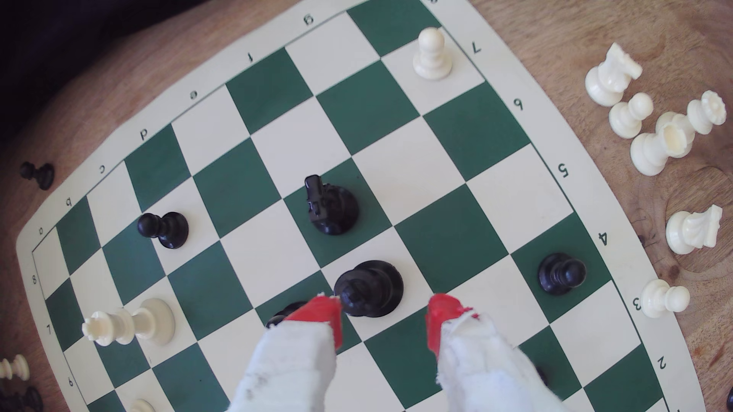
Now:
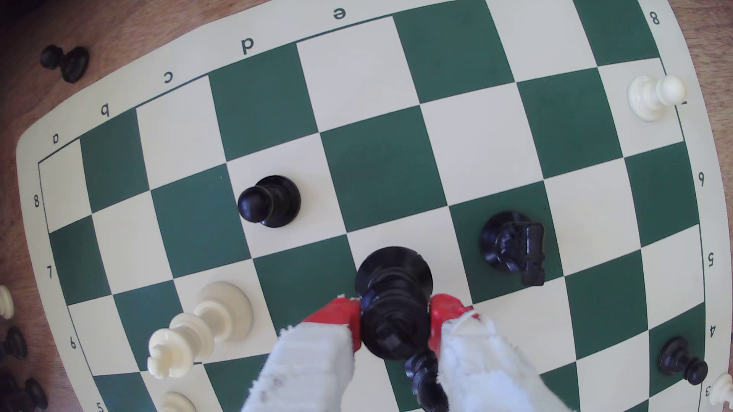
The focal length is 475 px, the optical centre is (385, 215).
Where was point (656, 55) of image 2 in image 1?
[438, 26]
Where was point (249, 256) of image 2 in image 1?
[164, 275]
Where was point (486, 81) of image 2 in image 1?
[293, 102]
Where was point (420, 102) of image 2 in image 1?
[251, 134]
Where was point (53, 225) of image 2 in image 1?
[47, 293]
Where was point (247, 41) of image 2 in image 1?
[143, 131]
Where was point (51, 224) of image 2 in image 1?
[45, 293]
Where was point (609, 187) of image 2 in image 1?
[415, 143]
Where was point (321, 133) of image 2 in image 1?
[193, 176]
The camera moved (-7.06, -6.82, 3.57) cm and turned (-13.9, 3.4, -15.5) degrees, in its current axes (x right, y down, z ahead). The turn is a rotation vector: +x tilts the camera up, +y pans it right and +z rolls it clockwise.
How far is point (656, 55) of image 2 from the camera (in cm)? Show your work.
Match in image 1: (438, 26)
Lens distortion: too large to triangulate
Estimated depth ≈ 15.9 cm
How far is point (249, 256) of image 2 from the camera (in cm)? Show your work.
Match in image 1: (164, 275)
Lens distortion: too large to triangulate
Estimated depth ≈ 17.0 cm
